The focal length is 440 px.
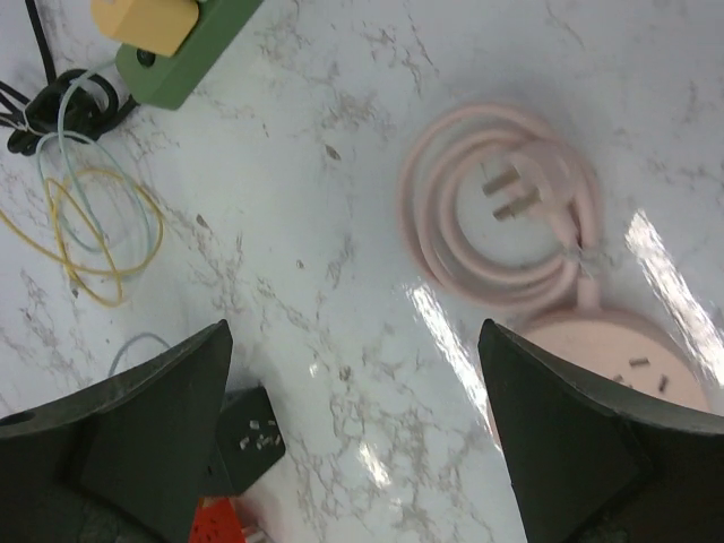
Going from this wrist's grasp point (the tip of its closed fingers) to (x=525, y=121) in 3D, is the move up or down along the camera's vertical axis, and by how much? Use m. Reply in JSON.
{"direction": "up", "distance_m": 0.096}

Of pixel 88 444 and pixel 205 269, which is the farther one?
pixel 205 269

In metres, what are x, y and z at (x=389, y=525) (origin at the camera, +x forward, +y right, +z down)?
(0.323, 0.022, 0.186)

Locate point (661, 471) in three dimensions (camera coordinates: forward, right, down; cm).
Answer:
(6.0, 4.1, 2.7)

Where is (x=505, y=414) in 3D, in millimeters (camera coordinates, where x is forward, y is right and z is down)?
(125, 41, 40)

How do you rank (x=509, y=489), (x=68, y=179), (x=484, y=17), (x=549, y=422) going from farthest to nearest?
(x=68, y=179) → (x=509, y=489) → (x=484, y=17) → (x=549, y=422)

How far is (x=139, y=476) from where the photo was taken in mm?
89

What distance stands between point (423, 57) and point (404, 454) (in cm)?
25.4

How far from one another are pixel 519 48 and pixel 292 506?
36.5 centimetres

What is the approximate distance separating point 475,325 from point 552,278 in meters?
0.052

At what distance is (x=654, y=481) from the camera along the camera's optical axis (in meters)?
0.062

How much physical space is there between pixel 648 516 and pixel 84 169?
0.466m

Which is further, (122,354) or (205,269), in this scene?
(122,354)

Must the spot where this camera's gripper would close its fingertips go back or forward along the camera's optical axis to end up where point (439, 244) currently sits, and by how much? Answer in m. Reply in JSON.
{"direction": "forward", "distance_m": 0.118}

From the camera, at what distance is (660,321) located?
0.222m

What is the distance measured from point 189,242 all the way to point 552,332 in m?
0.278

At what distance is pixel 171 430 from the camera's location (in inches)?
4.07

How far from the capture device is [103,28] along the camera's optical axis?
252 mm

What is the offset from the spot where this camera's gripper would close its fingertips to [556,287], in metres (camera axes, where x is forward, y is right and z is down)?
(0.085, 0.106, -0.013)

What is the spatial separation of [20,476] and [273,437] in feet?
0.996

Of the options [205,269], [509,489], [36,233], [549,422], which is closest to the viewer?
[549,422]

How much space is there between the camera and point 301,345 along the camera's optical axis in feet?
1.072

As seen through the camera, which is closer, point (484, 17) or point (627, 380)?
point (627, 380)

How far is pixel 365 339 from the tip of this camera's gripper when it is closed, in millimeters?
154

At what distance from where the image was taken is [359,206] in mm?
285

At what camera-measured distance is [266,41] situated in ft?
0.957

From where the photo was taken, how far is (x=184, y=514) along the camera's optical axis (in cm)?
11.1
